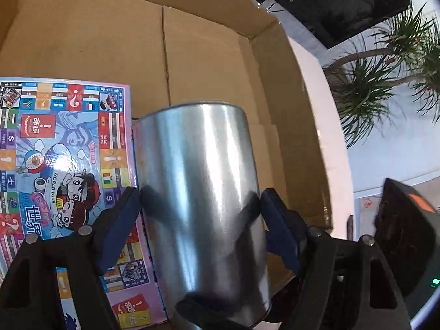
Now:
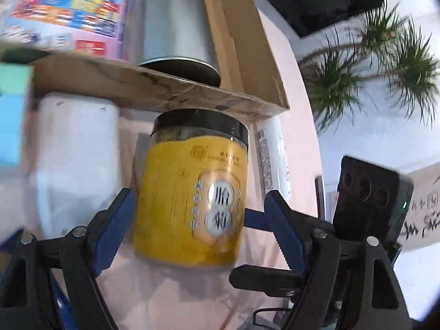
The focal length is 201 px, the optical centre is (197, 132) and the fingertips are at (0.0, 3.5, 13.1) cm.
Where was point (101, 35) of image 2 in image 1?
[134, 286]
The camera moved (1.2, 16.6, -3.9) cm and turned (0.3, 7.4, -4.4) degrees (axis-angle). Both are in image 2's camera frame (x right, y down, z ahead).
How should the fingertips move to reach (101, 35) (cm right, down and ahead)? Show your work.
In image 1: (134, 286)
Lens distortion: too large to triangulate
Depth by eye ≈ 12.7 cm
Right of the camera ≈ -7.2 cm
Down from the camera ≈ -7.4 cm
Offset = (right, down, depth) - fingertips = (-7.2, -7.4, 12.7) - (0.0, 3.5, 13.1) = (-7.2, -10.9, -0.4) cm
Would the fingertips close on that exact spot? no
